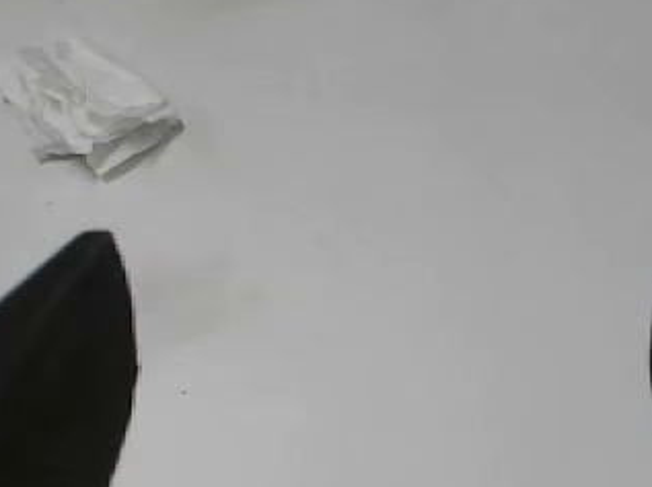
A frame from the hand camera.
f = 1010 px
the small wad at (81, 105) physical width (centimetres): 4.2
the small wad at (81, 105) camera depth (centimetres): 37.9
